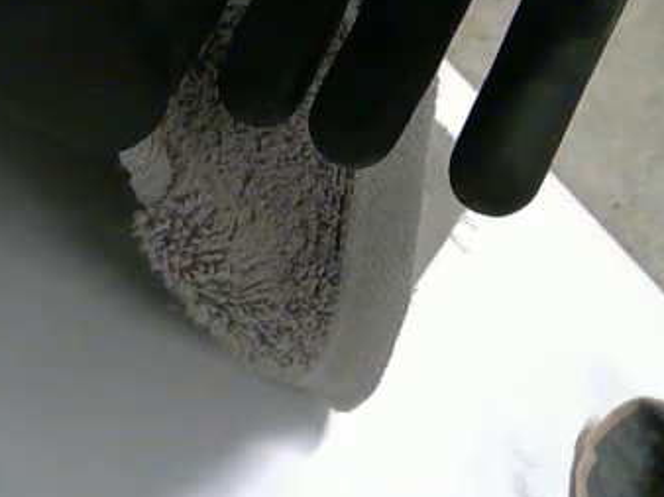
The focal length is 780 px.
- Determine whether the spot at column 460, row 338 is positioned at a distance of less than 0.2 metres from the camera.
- No.
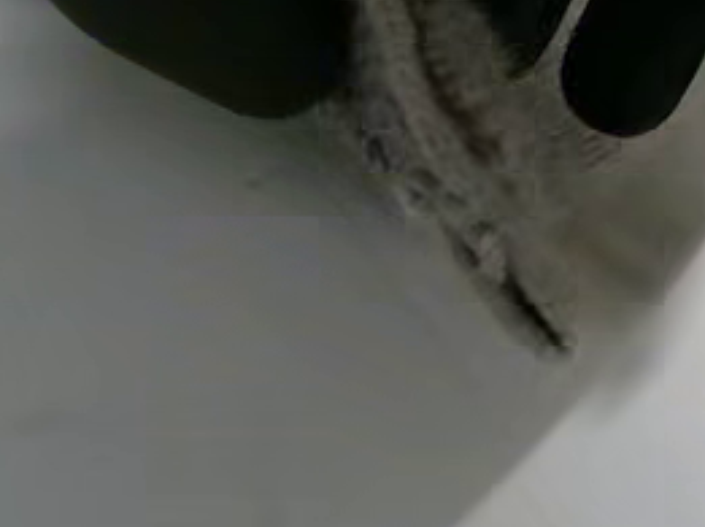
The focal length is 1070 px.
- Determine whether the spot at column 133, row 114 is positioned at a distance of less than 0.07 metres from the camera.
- No.
